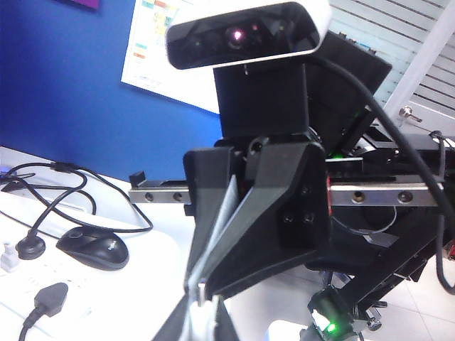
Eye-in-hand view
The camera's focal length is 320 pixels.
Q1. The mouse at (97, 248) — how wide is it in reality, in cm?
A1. 5.9 cm

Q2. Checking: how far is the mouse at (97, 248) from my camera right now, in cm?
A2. 49.2 cm

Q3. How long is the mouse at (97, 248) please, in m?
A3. 0.105 m

